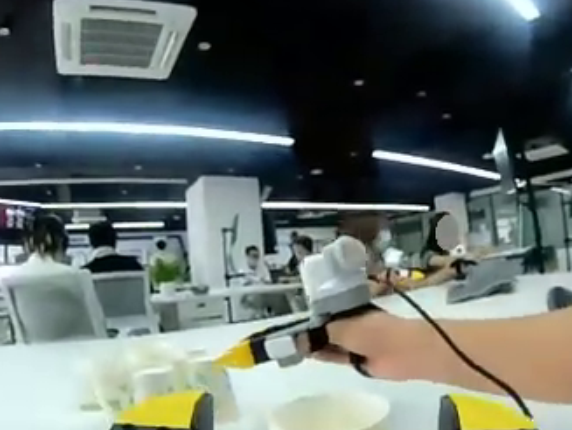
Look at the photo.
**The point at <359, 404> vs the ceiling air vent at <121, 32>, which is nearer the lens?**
The point at <359, 404>.

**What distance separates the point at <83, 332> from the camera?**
124 centimeters.

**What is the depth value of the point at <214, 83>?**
316 centimeters.

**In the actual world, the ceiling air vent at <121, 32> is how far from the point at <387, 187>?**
420 centimeters.

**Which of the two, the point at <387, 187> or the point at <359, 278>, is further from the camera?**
The point at <387, 187>.

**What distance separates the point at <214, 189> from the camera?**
516 centimeters.

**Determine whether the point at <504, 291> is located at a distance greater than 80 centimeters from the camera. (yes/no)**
Yes.

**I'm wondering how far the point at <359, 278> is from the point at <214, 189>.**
489 centimeters.

